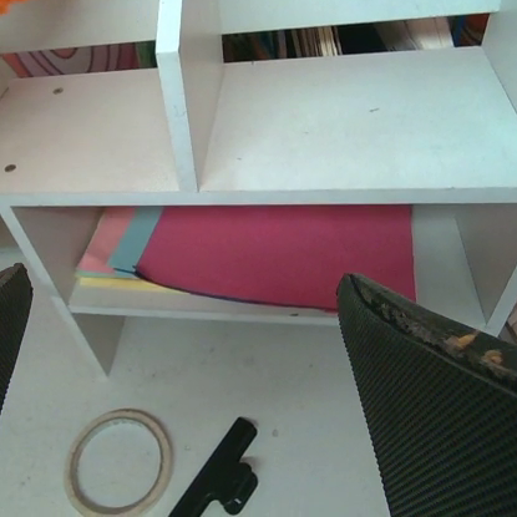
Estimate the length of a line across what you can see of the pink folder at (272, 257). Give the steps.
Physical span ≈ 21.0 cm
Edge pixels: (141, 257), (412, 257)
Apparent span = 412 − 141 = 271 px
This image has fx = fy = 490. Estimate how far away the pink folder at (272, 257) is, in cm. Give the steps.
Depth = focal length × physical span / apparent span = 490 × 21.0 / 271 = 38.0 cm
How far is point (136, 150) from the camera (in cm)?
32.2
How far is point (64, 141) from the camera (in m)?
0.34
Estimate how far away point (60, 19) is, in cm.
36.3
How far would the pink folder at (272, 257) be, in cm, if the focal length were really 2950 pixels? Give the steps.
Depth = focal length × physical span / apparent span = 2950 × 21.0 / 271 = 228.6 cm
